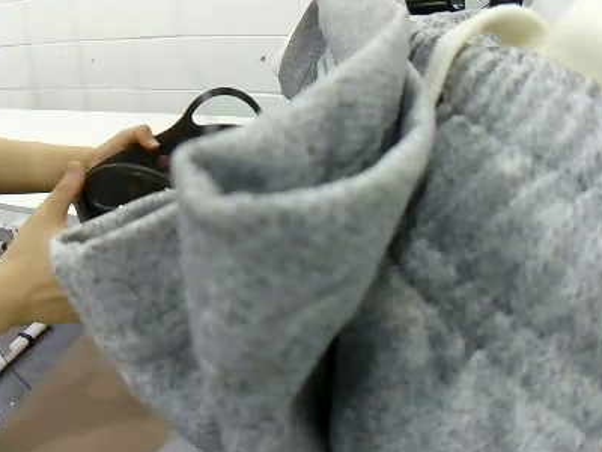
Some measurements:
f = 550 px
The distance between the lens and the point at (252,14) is 166 centimetres.
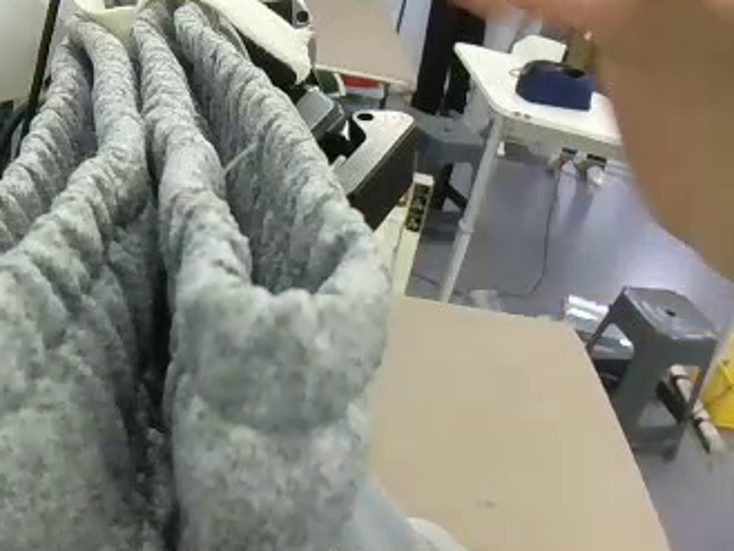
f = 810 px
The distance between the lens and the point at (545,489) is 69 centimetres.
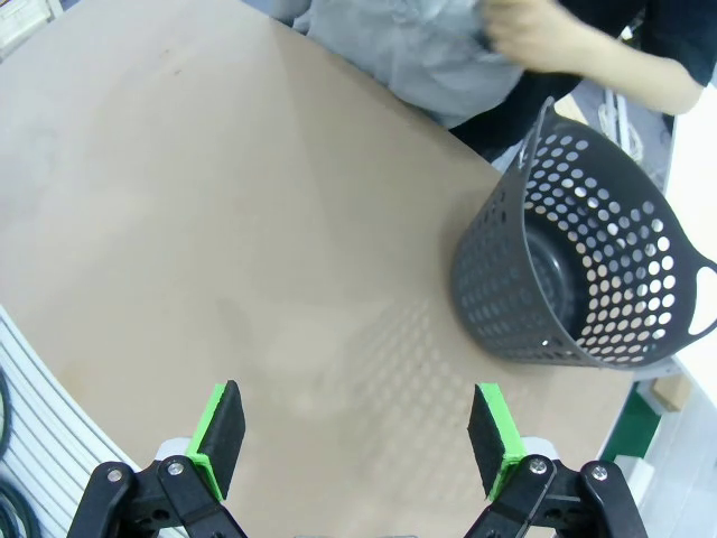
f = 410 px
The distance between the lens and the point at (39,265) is 40 centimetres.
